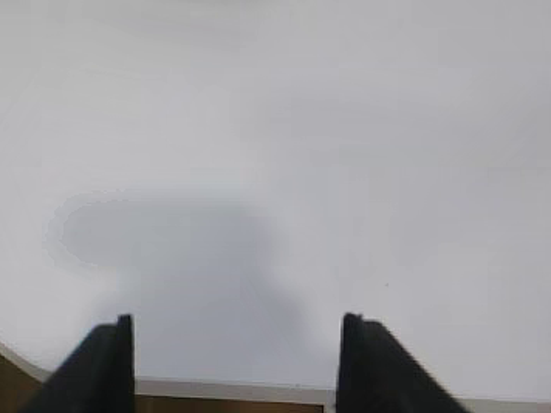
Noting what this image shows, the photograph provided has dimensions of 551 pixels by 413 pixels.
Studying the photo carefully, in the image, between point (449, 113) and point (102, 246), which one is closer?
point (102, 246)

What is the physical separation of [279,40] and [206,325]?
7.57 inches

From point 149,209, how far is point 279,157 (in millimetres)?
75

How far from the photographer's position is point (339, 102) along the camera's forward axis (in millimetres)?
425

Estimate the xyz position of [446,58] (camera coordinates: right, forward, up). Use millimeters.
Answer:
(101, 457, 88)

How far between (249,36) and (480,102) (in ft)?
0.453

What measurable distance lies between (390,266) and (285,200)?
0.201 feet

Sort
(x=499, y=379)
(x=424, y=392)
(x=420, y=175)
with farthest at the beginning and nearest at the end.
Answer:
(x=420, y=175), (x=499, y=379), (x=424, y=392)

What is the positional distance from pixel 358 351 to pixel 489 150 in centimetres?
33.1

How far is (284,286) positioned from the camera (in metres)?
0.351

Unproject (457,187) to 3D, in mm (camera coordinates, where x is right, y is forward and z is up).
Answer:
(94, 399, 10)

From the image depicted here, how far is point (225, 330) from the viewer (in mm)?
335

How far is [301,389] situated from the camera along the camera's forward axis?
0.325m

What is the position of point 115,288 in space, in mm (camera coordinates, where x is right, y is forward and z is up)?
(-72, 340, -37)

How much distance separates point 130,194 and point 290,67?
0.417ft

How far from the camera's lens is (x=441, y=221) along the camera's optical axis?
38.5 cm

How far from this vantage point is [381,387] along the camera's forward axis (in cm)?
9.6

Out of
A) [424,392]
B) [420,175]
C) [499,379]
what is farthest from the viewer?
[420,175]

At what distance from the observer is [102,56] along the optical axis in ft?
1.393

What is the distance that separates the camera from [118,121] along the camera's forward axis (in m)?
0.398

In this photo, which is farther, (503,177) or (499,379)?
(503,177)

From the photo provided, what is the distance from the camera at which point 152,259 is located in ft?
1.152

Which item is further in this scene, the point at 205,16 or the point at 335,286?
the point at 205,16
